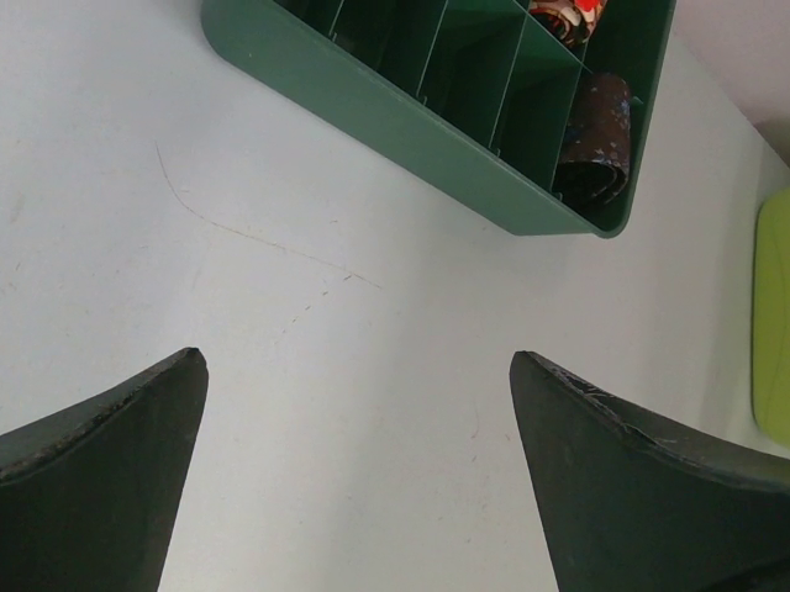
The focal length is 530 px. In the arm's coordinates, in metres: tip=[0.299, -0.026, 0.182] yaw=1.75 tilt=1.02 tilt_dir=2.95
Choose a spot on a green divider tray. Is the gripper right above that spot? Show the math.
Green divider tray: at (440, 77)
Spot straight below the gripper: (197, 338)
Gap right in the image ≈ 0.170 m
Gap up in the image ≈ 0.188 m
Image right, in the arm's axes = (cos(yaw), sin(yaw)) = (cos(1.75), sin(1.75)) = (-0.178, 0.984)
Image up, in the arm's axes = (-sin(yaw), cos(yaw)) = (-0.984, -0.178)
Move = gap right × image right + gap up × image up = 0.170 × (-0.178, 0.984) + 0.188 × (-0.984, -0.178) = (-0.215, 0.134) m
Target = tip + move = (0.299, -0.026) + (-0.215, 0.134) = (0.084, 0.108) m
Distance to move = √((-0.215)² + 0.134²) = 0.253 m
Lined up (within 0.02 m)? 0.253 ≥ 0.02, so no
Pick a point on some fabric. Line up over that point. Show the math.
Fabric: at (591, 173)
Spot straight below the gripper: (197, 338)
Gap right in the image ≈ 0.259 m
Gap up in the image ≈ 0.115 m
Image right, in the arm's axes = (cos(yaw), sin(yaw)) = (cos(1.75), sin(1.75)) = (-0.178, 0.984)
Image up, in the arm's axes = (-sin(yaw), cos(yaw)) = (-0.984, -0.178)
Move = gap right × image right + gap up × image up = 0.259 × (-0.178, 0.984) + 0.115 × (-0.984, -0.178) = (-0.159, 0.234) m
Target = tip + move = (0.299, -0.026) + (-0.159, 0.234) = (0.140, 0.208) m
Distance to move = √((-0.159)² + 0.234²) = 0.283 m
Lined up before the move (within 0.02 m)? 0.283 ≥ 0.02, so no
